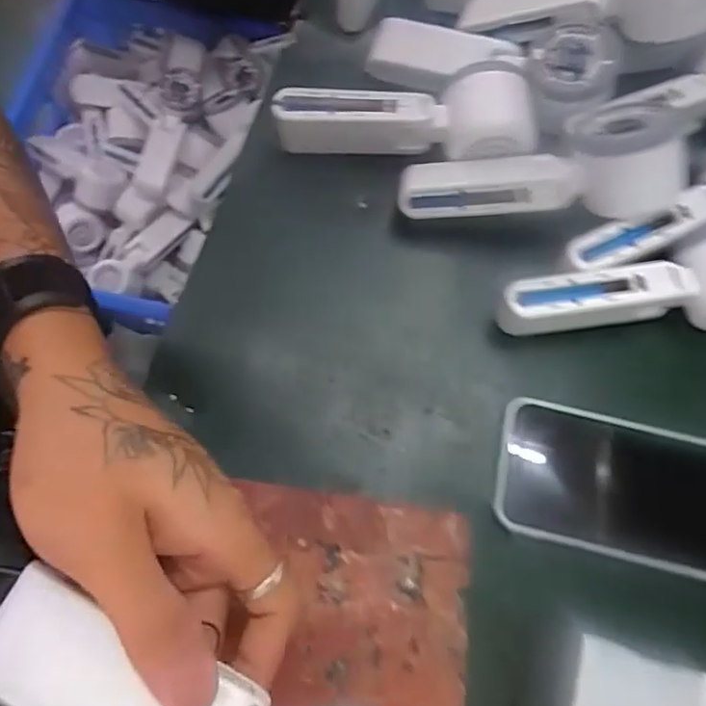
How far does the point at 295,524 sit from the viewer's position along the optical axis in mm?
312

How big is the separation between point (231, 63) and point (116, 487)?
0.709 meters

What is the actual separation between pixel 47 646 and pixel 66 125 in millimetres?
835

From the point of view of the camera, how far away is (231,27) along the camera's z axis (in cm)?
80.5

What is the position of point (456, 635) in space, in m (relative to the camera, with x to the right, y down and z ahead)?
(0.048, 0.128, 0.299)

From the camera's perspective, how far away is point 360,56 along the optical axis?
42.5 cm

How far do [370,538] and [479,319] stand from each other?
0.151 metres

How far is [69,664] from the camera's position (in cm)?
23.1

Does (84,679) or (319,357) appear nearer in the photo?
(84,679)

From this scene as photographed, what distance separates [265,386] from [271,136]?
167 mm

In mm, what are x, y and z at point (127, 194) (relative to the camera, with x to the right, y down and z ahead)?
(-289, -207, 772)

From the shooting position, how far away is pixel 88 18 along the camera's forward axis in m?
0.843

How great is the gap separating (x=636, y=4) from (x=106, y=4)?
0.779 metres

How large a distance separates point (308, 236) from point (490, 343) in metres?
0.135

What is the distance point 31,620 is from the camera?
23.5 centimetres

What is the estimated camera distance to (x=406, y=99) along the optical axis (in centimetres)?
37.9

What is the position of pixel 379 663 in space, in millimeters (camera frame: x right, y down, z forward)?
(13, 139, 297)

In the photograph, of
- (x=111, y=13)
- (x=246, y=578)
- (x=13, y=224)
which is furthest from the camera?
(x=111, y=13)

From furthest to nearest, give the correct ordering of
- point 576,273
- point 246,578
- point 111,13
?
point 111,13
point 576,273
point 246,578

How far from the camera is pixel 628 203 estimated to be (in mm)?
364

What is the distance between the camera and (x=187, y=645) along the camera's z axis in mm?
216

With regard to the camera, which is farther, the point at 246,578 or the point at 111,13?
the point at 111,13
